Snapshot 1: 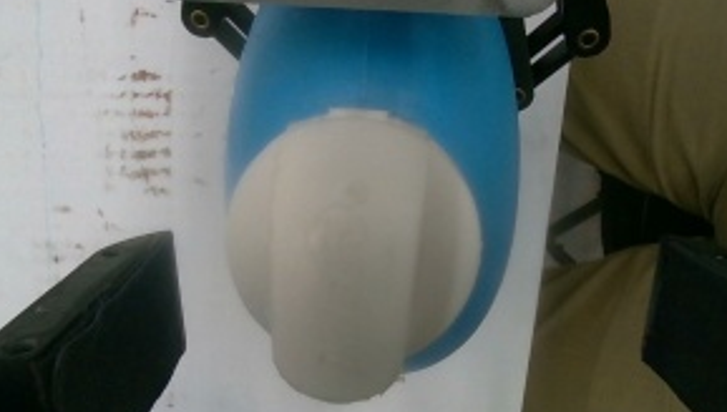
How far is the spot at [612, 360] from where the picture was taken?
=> 438 mm.
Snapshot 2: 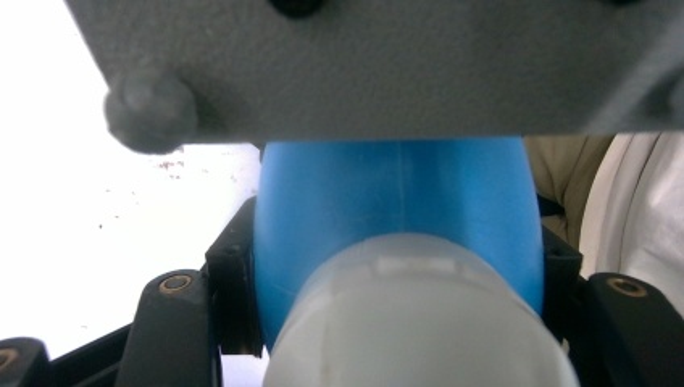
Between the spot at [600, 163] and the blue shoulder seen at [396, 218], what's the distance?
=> 387 mm.
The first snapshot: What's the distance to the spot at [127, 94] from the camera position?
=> 313 mm.
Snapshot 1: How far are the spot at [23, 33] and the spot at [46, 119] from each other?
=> 49 mm.
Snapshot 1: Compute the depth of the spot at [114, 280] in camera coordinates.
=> 80 mm.
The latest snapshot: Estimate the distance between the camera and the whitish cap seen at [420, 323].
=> 52 mm.
